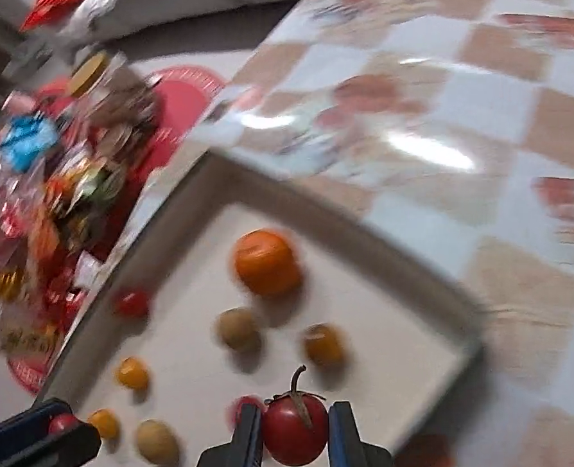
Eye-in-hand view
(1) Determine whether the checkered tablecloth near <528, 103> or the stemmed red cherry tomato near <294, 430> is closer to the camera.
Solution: stemmed red cherry tomato
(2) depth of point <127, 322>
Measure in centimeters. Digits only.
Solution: 27
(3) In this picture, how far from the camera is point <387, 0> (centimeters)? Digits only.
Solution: 32
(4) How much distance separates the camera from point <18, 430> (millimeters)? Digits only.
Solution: 135
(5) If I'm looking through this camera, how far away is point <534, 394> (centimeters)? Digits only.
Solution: 15
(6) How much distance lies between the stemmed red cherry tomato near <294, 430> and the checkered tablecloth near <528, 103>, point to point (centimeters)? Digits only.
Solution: 24
